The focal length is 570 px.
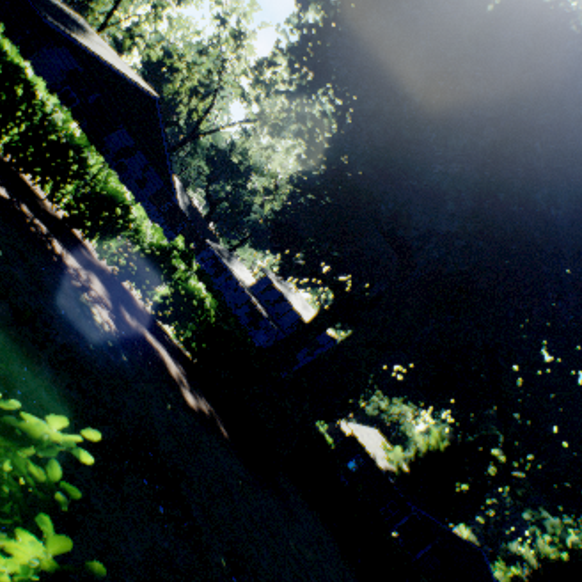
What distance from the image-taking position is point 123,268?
62.6ft

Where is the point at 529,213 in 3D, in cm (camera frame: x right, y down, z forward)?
(706, -247, 1811)

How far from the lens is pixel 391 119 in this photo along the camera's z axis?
54.4 ft

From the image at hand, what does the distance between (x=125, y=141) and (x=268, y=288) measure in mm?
48378

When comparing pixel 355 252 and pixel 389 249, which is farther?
pixel 355 252

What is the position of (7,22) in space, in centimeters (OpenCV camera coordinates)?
(-1389, -1316, 2469)

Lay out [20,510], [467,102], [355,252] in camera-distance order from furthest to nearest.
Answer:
[355,252] → [467,102] → [20,510]

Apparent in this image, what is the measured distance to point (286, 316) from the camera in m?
75.7

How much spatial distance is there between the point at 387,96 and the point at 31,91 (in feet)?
33.3

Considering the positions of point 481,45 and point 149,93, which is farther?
point 149,93

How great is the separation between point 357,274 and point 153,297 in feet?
113

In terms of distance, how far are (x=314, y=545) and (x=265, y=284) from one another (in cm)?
5421

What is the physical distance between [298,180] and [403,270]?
42167 mm

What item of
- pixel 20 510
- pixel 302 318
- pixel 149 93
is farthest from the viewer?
pixel 302 318

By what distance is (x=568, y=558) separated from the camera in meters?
60.1

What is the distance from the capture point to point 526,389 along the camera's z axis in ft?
86.7

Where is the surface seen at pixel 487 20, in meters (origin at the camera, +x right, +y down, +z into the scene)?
(5.31, -7.45, 15.44)

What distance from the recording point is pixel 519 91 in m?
16.5

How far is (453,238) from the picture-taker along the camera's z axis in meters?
18.6

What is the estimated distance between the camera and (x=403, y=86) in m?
16.9

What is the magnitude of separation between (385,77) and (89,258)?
35.5 feet

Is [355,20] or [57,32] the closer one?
[355,20]

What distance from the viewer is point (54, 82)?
2321 cm
